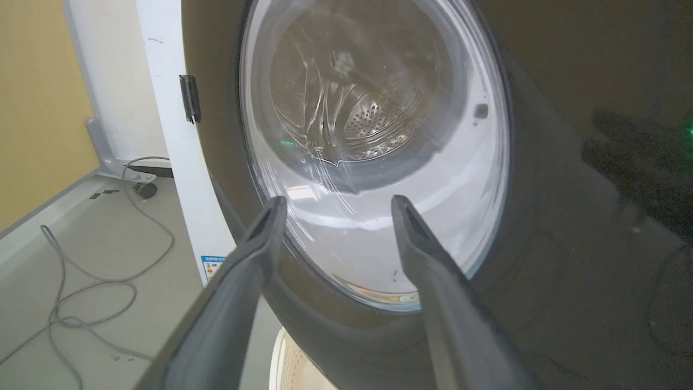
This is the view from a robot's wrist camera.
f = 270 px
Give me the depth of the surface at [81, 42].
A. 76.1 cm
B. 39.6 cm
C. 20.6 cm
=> A.
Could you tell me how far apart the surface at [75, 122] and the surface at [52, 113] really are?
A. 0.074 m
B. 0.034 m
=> A.
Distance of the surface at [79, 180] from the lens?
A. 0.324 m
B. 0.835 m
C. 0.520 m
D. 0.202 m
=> B.
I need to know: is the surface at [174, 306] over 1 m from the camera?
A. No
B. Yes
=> A.
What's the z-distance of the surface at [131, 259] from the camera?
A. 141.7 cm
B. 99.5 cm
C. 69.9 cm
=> C.
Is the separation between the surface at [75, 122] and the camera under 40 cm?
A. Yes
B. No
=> B.
